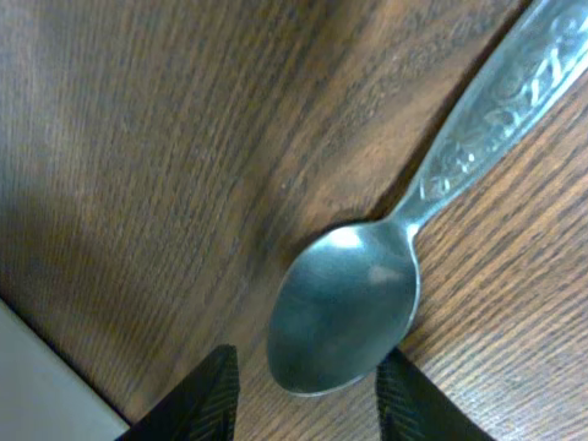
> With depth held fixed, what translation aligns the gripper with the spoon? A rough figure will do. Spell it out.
right by ten millimetres; up by eighteen millimetres
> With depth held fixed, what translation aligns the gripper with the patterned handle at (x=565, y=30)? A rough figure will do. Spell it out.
right by thirty-eight millimetres; up by seventy-two millimetres
